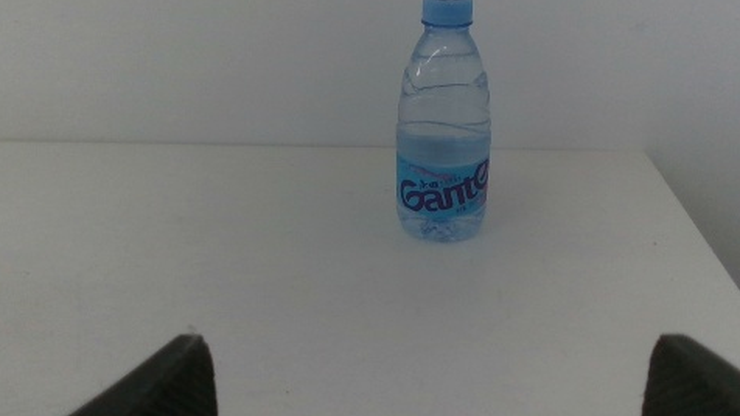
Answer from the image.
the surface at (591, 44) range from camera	598 millimeters.
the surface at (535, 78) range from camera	614 millimeters.
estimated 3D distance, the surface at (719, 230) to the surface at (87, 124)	607 millimeters.
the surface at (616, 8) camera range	583 millimeters.
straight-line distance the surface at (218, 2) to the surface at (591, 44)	318 millimeters.
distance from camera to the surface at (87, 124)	648 millimeters.
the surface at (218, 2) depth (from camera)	590 millimeters.
